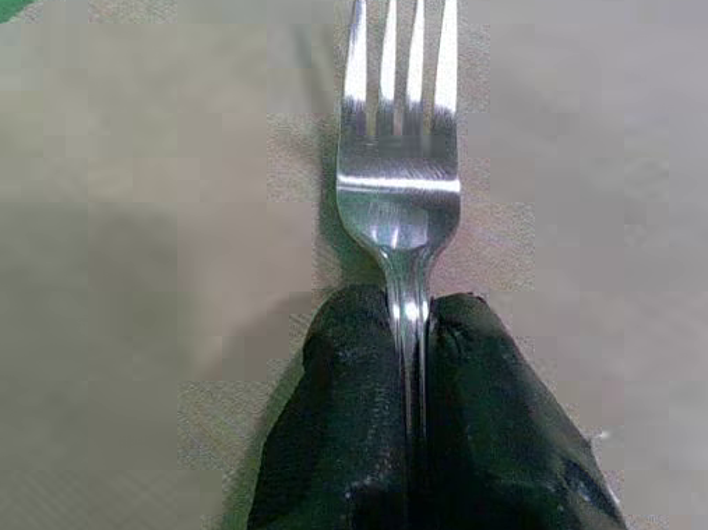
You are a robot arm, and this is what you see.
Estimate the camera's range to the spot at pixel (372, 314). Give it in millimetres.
88mm

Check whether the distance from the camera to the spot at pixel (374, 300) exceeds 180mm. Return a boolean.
False

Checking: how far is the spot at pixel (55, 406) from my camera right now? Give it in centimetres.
9.9cm

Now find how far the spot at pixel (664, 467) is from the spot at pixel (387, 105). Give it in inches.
3.3in

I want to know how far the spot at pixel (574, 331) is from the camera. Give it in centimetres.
10.7cm

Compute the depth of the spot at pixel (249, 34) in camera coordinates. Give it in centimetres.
14.0cm

